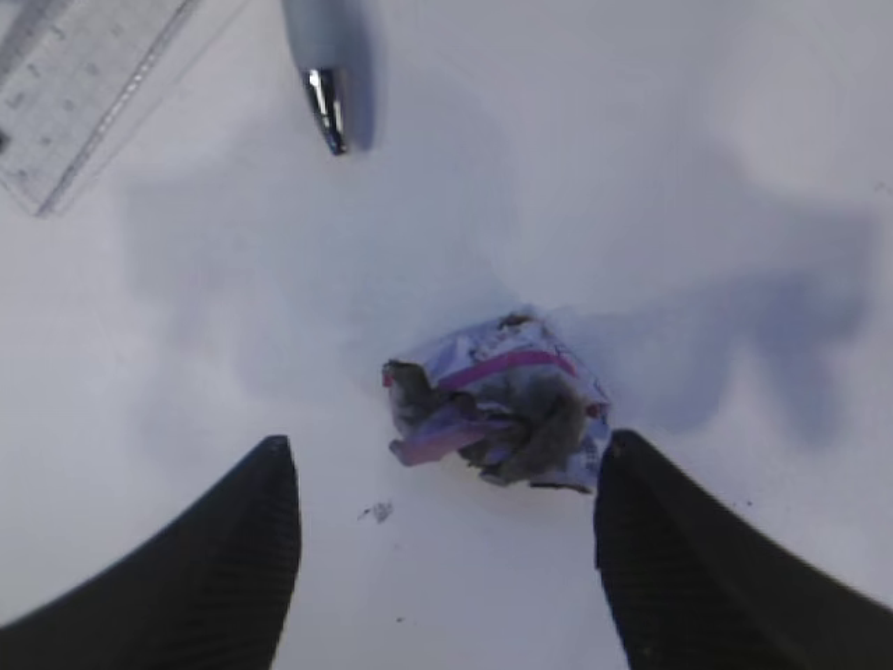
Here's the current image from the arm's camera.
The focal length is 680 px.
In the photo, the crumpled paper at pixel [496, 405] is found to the right of the gripper.
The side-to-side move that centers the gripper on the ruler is 7 cm to the left.
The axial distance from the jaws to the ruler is 5 cm.
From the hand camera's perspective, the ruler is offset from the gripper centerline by 6 cm up.
